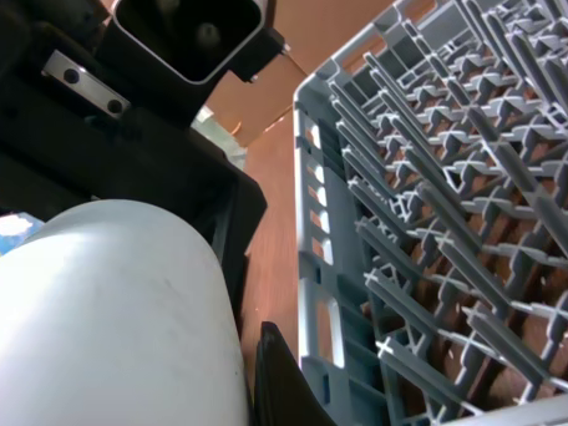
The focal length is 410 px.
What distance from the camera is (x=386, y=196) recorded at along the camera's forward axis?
429 mm

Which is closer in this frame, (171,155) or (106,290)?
(106,290)

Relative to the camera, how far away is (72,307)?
0.198 ft

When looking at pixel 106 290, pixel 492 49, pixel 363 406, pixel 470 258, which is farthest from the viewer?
pixel 492 49

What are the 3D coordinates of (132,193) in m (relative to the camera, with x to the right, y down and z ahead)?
(-0.066, -0.008, 0.170)

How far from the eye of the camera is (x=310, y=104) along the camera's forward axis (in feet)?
1.840

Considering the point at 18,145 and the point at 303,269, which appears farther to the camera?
the point at 303,269

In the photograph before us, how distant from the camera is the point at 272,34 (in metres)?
0.148

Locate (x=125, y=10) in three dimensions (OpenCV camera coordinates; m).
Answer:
(-0.057, -0.073, 0.139)

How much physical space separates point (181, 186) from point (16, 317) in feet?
0.395

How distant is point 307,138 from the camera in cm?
49.1

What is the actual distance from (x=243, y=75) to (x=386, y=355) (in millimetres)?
175

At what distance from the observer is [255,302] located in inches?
20.40

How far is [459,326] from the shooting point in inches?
12.60

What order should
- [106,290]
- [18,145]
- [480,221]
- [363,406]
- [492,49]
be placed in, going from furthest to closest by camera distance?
[492,49] → [480,221] → [363,406] → [18,145] → [106,290]

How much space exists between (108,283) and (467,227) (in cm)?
29.8

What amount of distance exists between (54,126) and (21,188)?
0.028m

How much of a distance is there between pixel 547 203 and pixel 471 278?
64 millimetres

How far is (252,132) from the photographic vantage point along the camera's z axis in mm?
864

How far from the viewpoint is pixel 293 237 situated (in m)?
0.546

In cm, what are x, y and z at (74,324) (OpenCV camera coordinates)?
(-3.1, 1.7, 5.7)

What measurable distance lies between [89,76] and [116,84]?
11 mm

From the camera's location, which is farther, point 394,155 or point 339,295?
point 394,155
